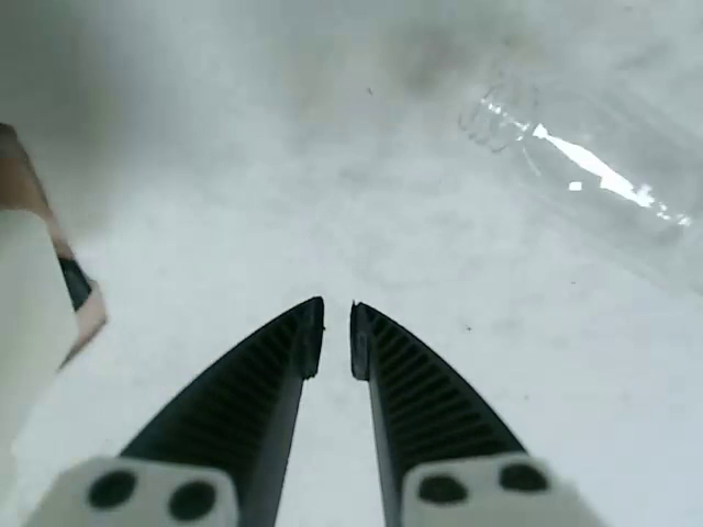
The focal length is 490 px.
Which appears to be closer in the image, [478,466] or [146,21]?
[478,466]

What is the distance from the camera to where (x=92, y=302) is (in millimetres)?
173

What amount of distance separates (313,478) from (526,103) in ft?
0.593

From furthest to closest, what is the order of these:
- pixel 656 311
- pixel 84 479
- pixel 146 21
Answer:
pixel 656 311 > pixel 146 21 > pixel 84 479

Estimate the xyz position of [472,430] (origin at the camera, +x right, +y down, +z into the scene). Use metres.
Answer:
(0.020, 0.030, 0.090)

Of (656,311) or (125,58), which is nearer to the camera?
(125,58)

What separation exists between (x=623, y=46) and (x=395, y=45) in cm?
7.4

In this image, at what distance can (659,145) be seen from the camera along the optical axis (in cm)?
17.6

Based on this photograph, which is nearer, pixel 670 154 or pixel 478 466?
pixel 478 466

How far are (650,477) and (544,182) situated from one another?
0.633ft

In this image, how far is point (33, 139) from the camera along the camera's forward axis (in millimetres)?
150

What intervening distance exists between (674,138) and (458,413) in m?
0.143

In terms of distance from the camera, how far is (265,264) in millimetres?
177

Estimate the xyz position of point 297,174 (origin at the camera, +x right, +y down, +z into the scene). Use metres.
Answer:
(-0.021, -0.030, 0.164)

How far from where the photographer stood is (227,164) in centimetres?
16.0

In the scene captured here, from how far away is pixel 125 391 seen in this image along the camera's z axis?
0.191 m

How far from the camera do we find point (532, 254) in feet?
0.624

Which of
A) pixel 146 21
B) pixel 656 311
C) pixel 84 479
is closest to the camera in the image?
pixel 84 479

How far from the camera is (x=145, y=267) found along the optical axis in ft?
0.563

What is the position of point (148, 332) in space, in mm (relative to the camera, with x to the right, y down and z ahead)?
(-78, 25, 182)

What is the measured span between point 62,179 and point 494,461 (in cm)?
15.0

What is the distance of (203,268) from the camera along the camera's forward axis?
175 millimetres

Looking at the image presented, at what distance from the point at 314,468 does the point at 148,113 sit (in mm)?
163
